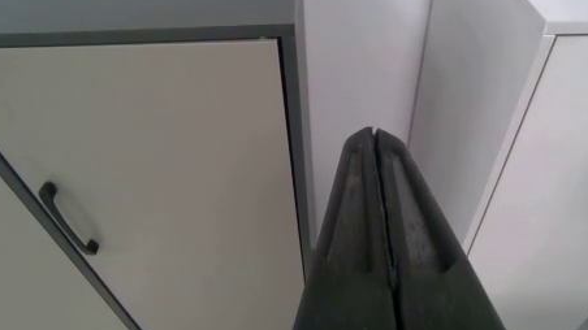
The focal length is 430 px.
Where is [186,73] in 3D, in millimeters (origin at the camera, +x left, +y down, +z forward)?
(74, -64, 304)

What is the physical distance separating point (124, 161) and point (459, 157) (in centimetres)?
33.2

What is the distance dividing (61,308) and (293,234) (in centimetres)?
32.1

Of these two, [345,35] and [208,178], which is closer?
[208,178]

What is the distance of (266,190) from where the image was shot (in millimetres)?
394

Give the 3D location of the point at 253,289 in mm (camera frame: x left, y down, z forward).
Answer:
(48, 152, 525)

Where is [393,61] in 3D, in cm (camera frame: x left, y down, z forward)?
(-14.3, -14.8, 59.3)

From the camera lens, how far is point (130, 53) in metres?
0.294

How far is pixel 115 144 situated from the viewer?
0.353 meters

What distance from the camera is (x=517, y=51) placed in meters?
0.304

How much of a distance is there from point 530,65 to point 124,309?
0.536 meters

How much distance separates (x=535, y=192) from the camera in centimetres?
38.7

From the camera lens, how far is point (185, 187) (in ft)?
1.280

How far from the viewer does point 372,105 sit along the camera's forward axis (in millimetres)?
652

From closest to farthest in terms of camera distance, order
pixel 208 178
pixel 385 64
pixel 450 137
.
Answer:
pixel 208 178 → pixel 450 137 → pixel 385 64

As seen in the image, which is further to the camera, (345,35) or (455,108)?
(345,35)

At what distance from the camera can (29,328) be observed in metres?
0.588

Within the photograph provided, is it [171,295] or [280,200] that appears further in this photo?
[171,295]

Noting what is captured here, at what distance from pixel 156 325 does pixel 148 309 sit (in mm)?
46

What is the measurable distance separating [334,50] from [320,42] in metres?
0.023

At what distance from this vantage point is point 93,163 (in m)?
0.369

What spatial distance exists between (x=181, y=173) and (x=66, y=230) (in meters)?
0.129

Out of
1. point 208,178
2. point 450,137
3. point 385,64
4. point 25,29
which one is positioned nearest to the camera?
point 25,29
